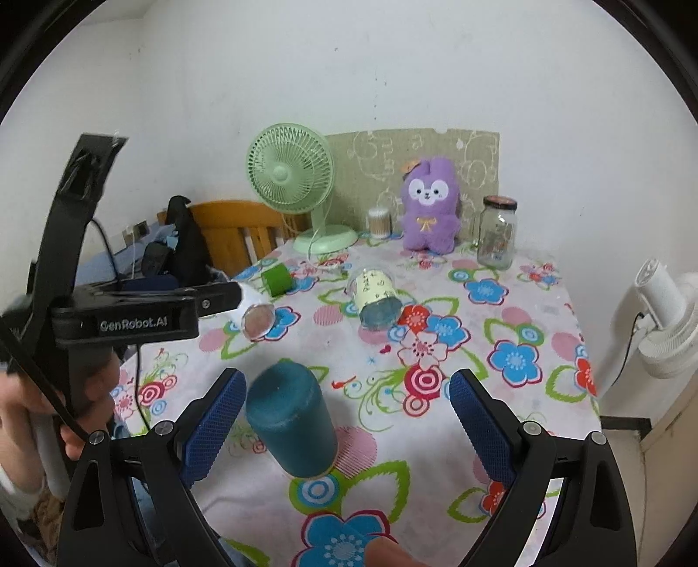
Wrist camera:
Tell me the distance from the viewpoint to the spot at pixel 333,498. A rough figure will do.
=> 19 cm.
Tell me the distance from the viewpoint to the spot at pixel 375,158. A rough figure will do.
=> 63 cm.
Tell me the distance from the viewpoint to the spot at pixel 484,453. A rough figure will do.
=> 7 cm.
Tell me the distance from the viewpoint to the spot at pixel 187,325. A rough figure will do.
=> 11 cm.
